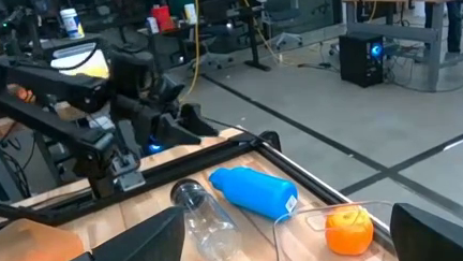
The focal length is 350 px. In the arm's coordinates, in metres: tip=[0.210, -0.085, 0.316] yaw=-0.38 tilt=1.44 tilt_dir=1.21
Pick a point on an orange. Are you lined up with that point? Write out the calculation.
Orange: pixel (349, 232)
Where the gripper would land, going straight down: below the picture
Error right in the picture ≈ 0.069 m
Error up in the picture ≈ 0.328 m
Picture right, in the arm's axes = (cos(yaw), sin(yaw)) = (cos(-0.38), sin(-0.38)) = (0.929, -0.371)
Picture up, in the arm's axes = (-sin(yaw), cos(yaw)) = (0.371, 0.929)
Move = error right × picture right + error up × picture up = 0.069 × (0.929, -0.371) + 0.328 × (0.371, 0.929) = (0.186, 0.279) m
Goal = tip + move = (0.210, -0.085) + (0.186, 0.279) = (0.396, 0.194) m
Length of the move = √(0.186² + 0.279²) = 0.335 m
Lined up (within 0.02 m)? 0.335 ≥ 0.02, so no
